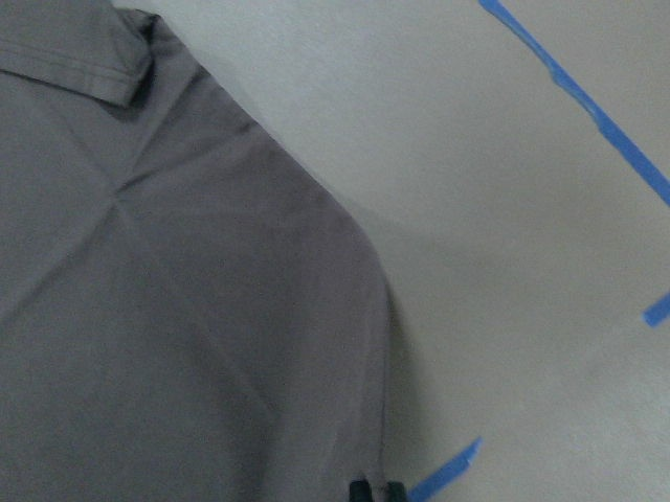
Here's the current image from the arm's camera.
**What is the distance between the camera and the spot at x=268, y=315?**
roughly 0.301 m

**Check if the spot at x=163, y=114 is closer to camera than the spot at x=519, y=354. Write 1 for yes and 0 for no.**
0

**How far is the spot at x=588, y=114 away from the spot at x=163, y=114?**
roughly 0.276 m

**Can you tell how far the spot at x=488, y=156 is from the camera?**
roughly 0.300 m

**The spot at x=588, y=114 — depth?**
roughly 0.295 m

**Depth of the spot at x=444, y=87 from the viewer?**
roughly 0.310 m

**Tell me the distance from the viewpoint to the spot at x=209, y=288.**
roughly 0.307 m

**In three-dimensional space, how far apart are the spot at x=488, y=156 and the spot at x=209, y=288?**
roughly 0.193 m

